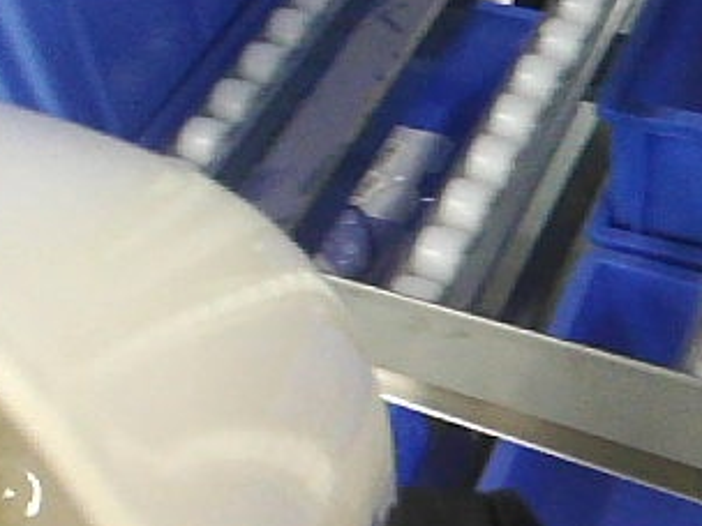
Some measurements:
Question: Judging from the image, how far is pixel x=398, y=294 from pixel x=144, y=176?
1) 38.3 in 2) 17.5 in
Answer: 2) 17.5 in

Question: Taking pixel x=172, y=277 as the closer one, how much farther is pixel x=206, y=146?
1) 50.4 in 2) 4.9 in 3) 10.7 in 4) 23.2 in
Answer: 4) 23.2 in

Question: In terms of depth, which comes first from the camera: pixel x=643, y=268 or pixel x=398, y=294?
1) pixel x=398, y=294 2) pixel x=643, y=268
Answer: 1) pixel x=398, y=294

Question: does the camera sit more than 2 in from pixel x=144, y=176
1) No 2) Yes
Answer: 2) Yes

Question: Which is closest to the camera between pixel x=610, y=427 and pixel x=391, y=485?
1) pixel x=610, y=427 2) pixel x=391, y=485
Answer: 2) pixel x=391, y=485

